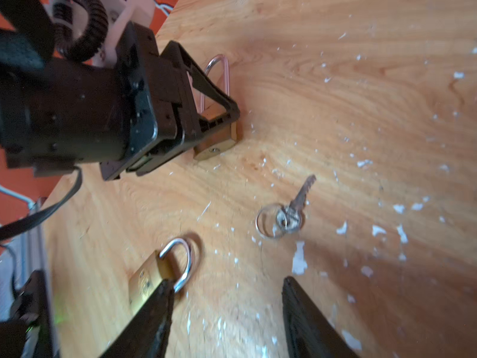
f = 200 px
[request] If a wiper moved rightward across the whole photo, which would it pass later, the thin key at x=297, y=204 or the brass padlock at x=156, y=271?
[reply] the thin key
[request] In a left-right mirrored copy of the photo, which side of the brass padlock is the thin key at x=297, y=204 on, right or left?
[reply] left
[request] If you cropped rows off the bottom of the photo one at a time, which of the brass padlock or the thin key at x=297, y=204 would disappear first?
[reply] the brass padlock
